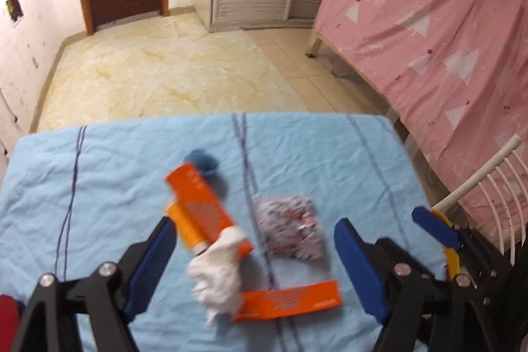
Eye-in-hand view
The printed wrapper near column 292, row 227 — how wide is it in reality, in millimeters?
Just about 50 mm.
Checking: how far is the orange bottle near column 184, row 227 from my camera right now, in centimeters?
Roughly 19.5 cm.
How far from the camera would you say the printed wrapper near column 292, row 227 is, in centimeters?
Approximately 19.5 cm.
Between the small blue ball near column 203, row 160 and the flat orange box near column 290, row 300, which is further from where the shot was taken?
That's the small blue ball.
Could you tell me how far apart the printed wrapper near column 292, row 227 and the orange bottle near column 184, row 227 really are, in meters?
Roughly 0.094 m in a straight line.
